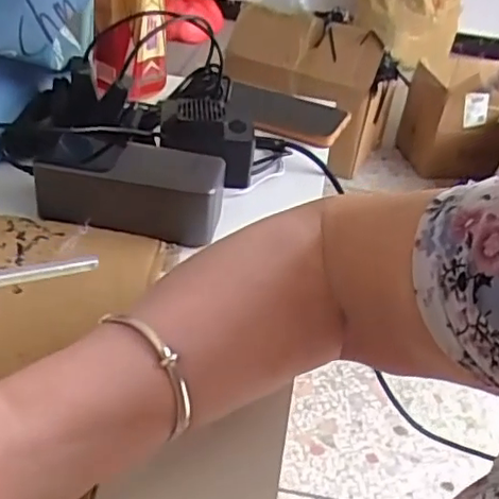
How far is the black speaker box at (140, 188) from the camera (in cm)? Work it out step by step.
Edge pixels: (33, 172), (222, 205)
Actual size: about 13.8 cm
Apparent size = sqrt((222 - 33)^2 + (205 - 172)^2) = 192 px
Focal length: about 650 px
Distance from the camera = focal length * actual size / apparent size = 650 * 13.8 / 192 = 46.7 cm
